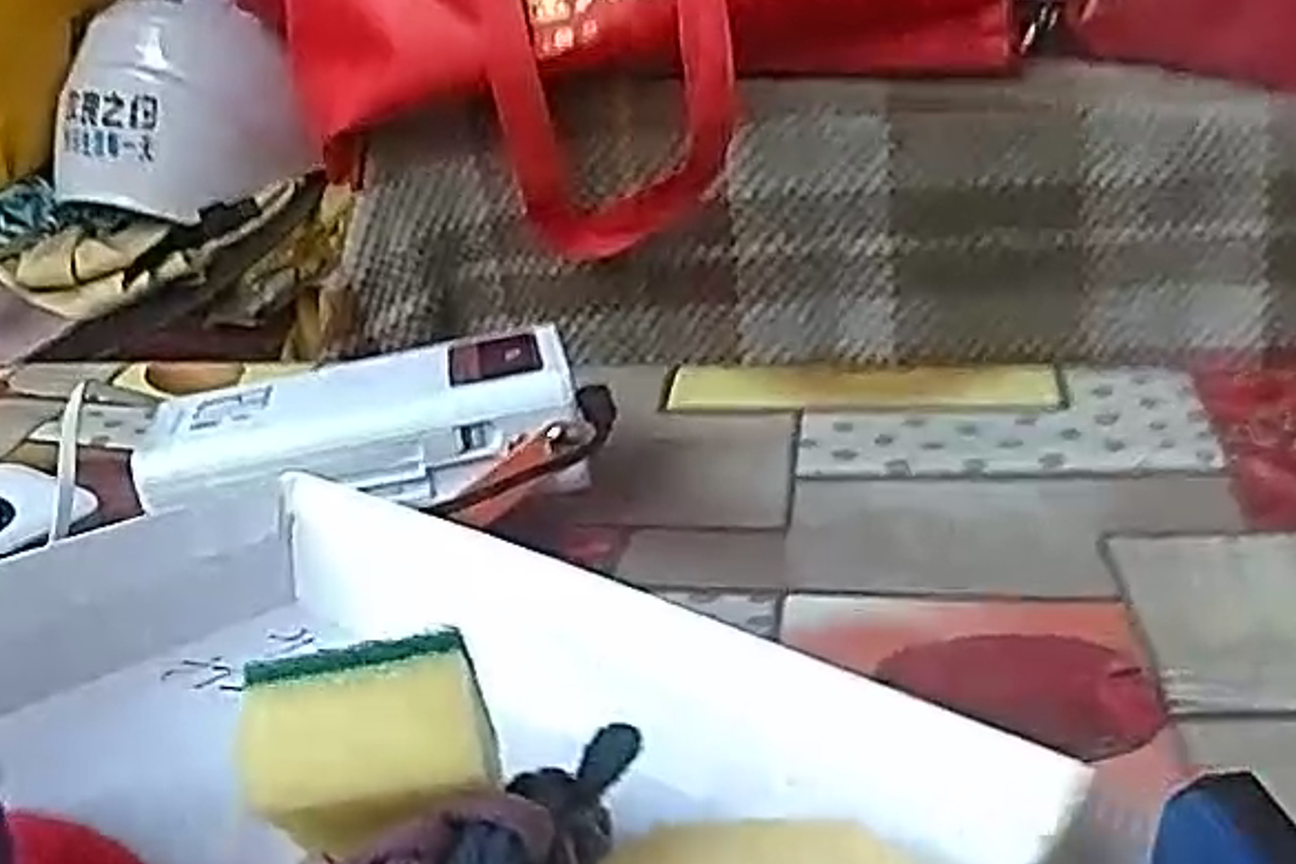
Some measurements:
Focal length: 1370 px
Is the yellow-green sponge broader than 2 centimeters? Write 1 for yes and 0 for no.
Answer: 1
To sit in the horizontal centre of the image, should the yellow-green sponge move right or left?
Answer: right
